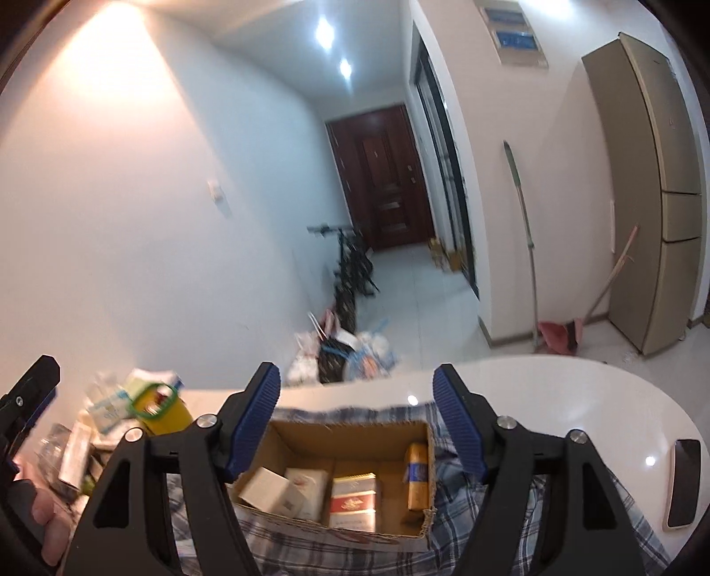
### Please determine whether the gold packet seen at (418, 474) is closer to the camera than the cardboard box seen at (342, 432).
yes

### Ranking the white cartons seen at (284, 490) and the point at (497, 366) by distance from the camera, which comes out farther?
point at (497, 366)

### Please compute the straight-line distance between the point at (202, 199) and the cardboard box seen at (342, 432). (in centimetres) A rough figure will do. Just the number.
121

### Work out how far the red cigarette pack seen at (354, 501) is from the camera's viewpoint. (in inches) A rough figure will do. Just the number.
10

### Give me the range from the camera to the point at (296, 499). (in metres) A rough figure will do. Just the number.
0.25

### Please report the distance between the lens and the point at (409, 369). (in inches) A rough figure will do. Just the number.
64

